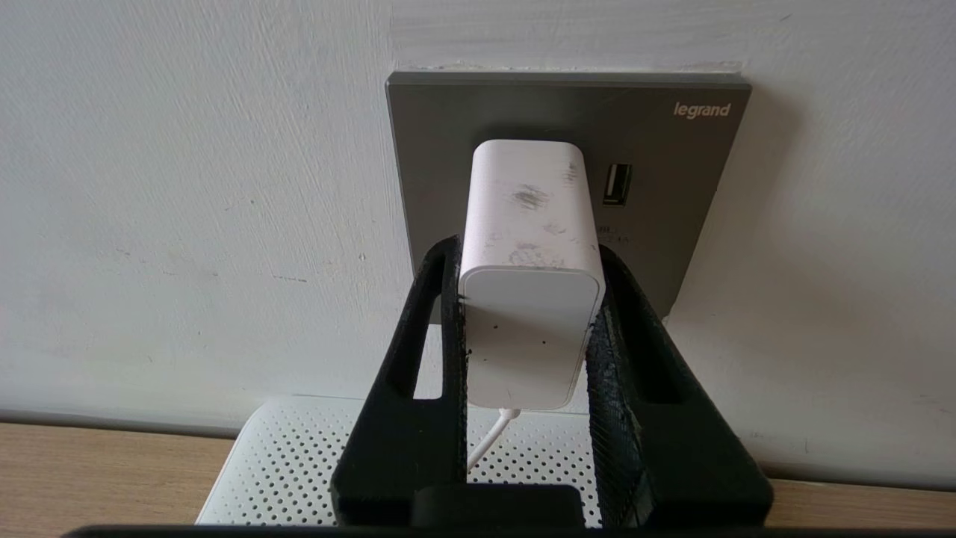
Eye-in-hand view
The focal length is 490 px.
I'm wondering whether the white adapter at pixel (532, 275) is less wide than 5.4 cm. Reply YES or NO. YES
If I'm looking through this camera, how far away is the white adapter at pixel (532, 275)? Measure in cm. approx. 9.9 cm
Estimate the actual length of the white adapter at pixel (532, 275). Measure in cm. approx. 7.1 cm
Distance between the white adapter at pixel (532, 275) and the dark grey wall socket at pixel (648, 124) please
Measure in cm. approx. 5.3 cm
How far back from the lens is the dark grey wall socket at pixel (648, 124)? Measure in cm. approx. 12.0 cm
